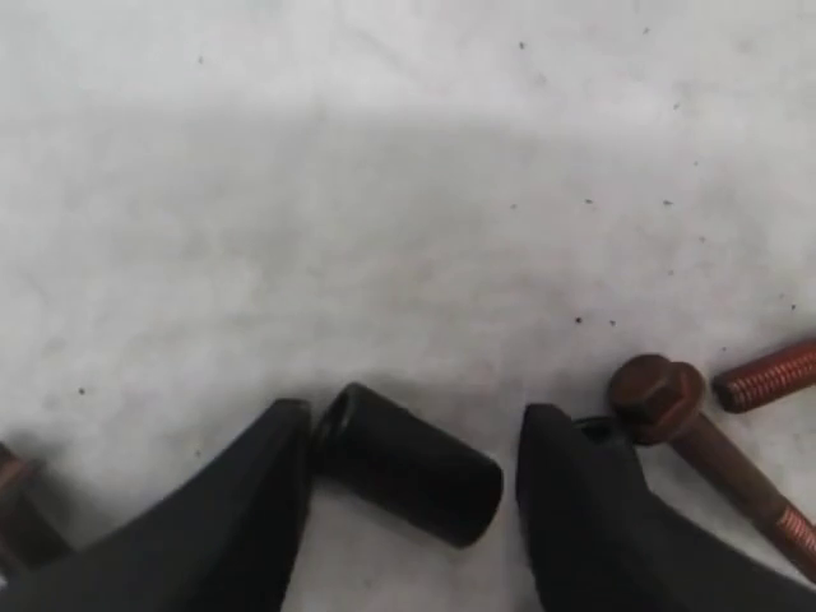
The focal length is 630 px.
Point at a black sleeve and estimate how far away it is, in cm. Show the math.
Pixel: (408, 466)
Opposite edges: (320, 420), (495, 511)
Apparent size = √((495 - 320)² + (511 - 420)²) = 197 px
Physical size ≈ 3.6 cm
Distance from the camera = focal length × physical size / apparent size = 630 × 3.6 / 197 = 11.5 cm
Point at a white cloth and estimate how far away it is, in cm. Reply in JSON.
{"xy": [381, 193], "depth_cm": 12.2}
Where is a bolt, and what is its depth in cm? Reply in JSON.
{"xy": [658, 398], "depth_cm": 12.2}
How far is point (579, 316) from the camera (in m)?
0.133
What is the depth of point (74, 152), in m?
0.109
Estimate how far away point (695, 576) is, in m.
0.066
